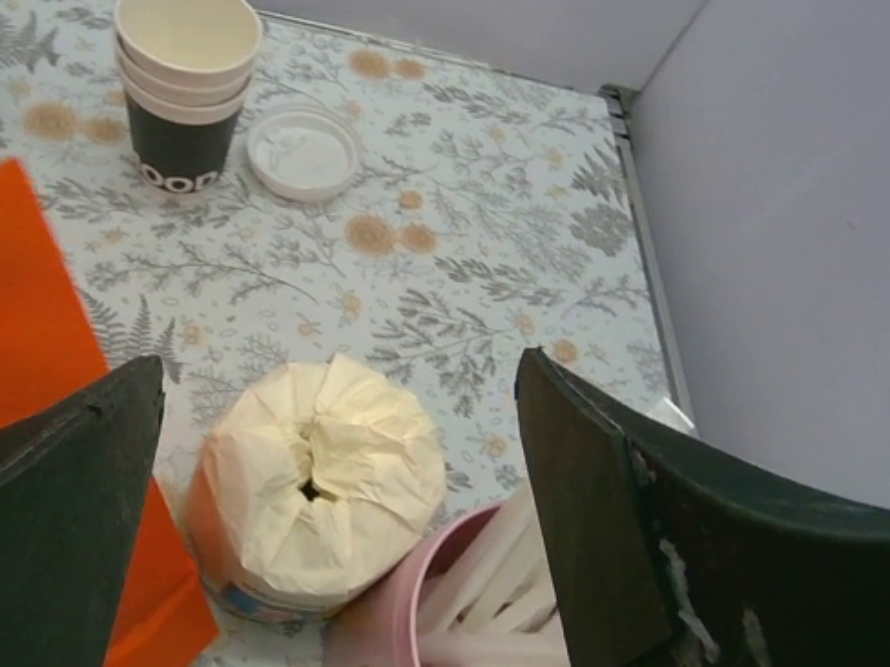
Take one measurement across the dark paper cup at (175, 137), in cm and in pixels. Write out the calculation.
Real size ~ 6.6 cm
Edges: (130, 132), (228, 144)
Size in pixels = sqrt((228 - 130)**2 + (144 - 132)**2) = 99 px
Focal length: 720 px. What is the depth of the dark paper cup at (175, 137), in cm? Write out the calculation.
Depth = focal length * real size / size in pixels = 720 * 6.6 / 99 = 48.0 cm
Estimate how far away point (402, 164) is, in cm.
61.5
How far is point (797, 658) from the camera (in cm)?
6.0
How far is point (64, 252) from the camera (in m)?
0.490
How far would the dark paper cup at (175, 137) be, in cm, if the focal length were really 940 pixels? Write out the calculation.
Depth = focal length * real size / size in pixels = 940 * 6.6 / 99 = 62.7 cm
